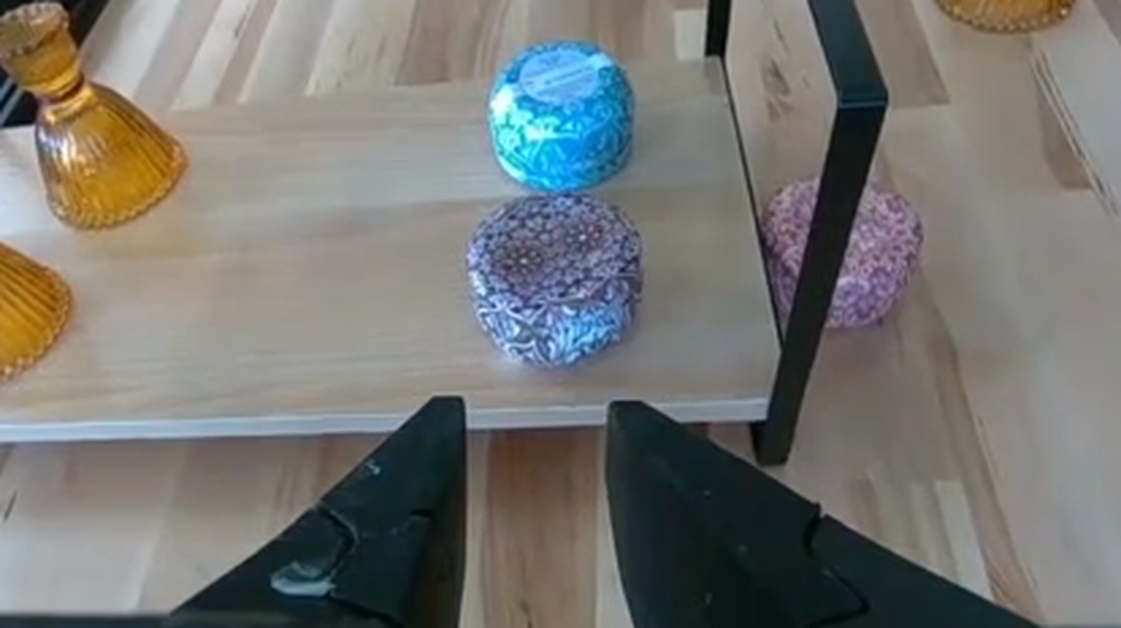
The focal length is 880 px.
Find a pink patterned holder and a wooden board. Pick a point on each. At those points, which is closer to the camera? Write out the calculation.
Pink patterned holder: at (556, 255), depth ≈ 31.0 cm
Wooden board: at (274, 320), depth ≈ 36.4 cm
Compare the depths: 31.0 < 36.4
Closer: pink patterned holder
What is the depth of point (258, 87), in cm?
55.1
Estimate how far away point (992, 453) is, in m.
0.327
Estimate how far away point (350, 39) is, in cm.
57.1
